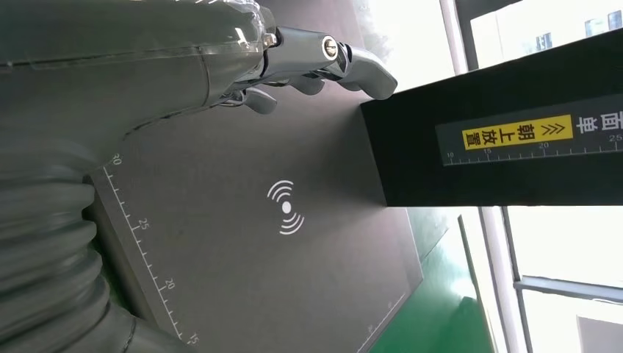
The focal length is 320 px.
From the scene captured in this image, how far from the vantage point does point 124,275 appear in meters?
0.192
